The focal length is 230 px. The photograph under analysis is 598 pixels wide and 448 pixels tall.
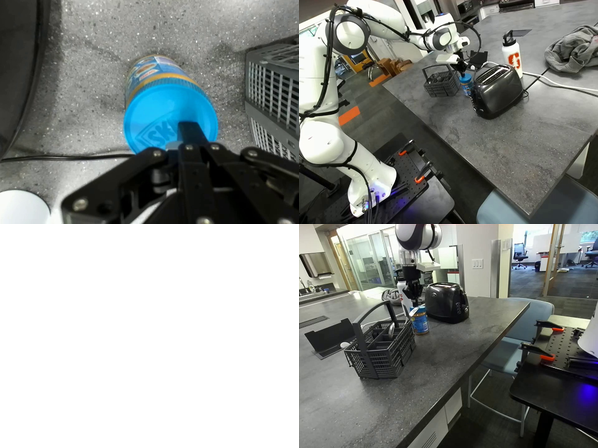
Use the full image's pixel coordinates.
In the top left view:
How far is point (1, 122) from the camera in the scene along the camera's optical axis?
0.22 meters

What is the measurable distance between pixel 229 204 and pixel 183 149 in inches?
1.64

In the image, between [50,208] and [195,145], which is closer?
[195,145]

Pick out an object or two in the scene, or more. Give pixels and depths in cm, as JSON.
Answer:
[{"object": "bottle", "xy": [147, 70], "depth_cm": 21.1}]

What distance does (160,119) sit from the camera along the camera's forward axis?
16.9 centimetres

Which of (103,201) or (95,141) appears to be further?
(95,141)

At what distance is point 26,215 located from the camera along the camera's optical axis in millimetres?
312

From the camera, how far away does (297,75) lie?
19.8 centimetres

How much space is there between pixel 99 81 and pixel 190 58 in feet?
0.38

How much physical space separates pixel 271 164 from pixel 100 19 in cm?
22.6

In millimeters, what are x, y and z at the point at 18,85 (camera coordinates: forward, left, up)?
(220, 127, 26)

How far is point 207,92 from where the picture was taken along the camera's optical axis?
12.08 inches

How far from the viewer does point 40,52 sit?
0.774ft

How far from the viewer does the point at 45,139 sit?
310mm

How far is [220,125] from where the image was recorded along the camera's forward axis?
330 mm

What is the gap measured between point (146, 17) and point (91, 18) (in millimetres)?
61

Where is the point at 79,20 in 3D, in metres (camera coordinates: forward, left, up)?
(0.255, 0.078, 0.103)

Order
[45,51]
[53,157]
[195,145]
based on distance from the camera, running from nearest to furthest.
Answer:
[195,145]
[45,51]
[53,157]
